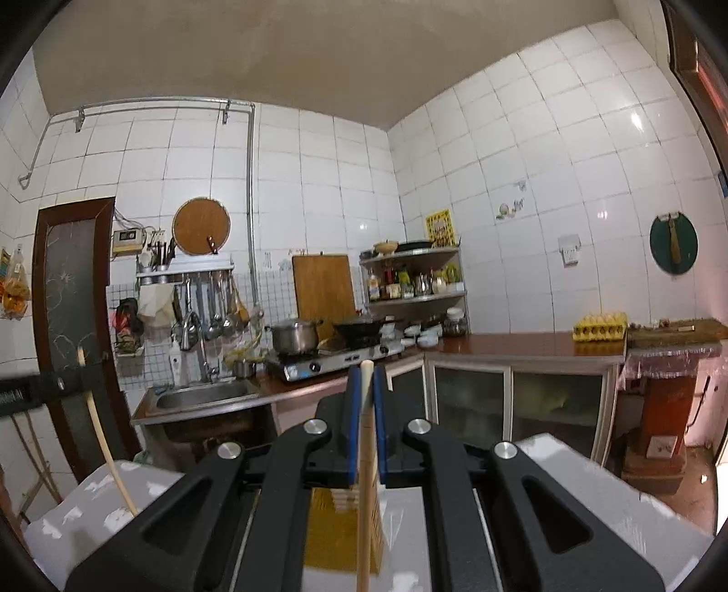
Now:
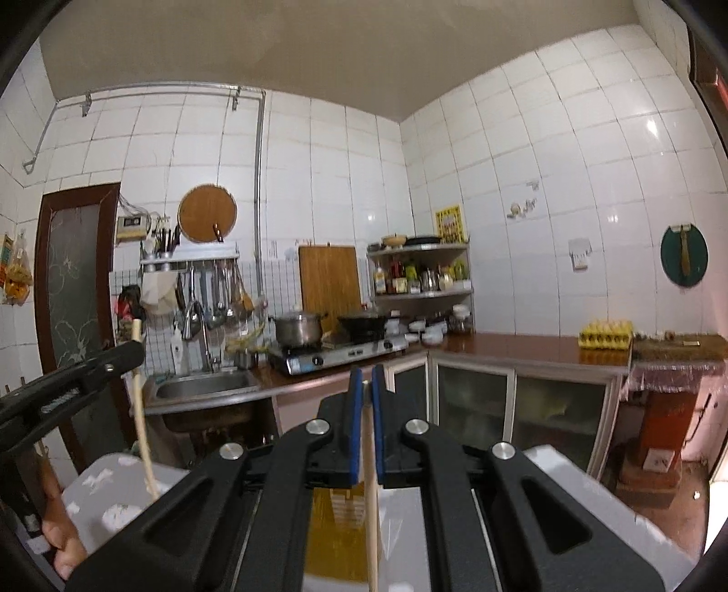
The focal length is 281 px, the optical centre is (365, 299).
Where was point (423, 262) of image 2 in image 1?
[415, 267]
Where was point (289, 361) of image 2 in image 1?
[287, 368]
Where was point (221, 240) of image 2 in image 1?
[215, 252]
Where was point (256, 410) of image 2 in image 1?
[256, 418]
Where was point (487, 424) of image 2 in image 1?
[487, 422]
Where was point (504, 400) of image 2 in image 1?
[502, 397]
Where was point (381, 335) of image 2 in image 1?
[377, 340]
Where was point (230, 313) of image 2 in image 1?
[227, 324]
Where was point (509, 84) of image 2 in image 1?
[493, 87]
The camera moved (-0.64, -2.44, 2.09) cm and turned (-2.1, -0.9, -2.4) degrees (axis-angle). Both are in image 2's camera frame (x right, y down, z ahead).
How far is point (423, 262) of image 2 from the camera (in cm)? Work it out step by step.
Match in image 1: (415, 267)
Lens distortion: small
Corrected for the turn = (415, 267) rotated by (2.1, 0.9, 2.4) degrees = (421, 259)
Shift in y = 259 − 262 = -3 px, too small to triangulate
Estimated depth ≈ 210.5 cm
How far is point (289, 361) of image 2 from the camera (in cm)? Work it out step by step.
Match in image 1: (287, 368)
Lens distortion: small
Corrected for the turn = (287, 368) rotated by (2.1, 0.9, 2.4) degrees = (290, 354)
Shift in y = 354 − 361 = -7 px, too small to triangulate
Estimated depth ≈ 119.3 cm
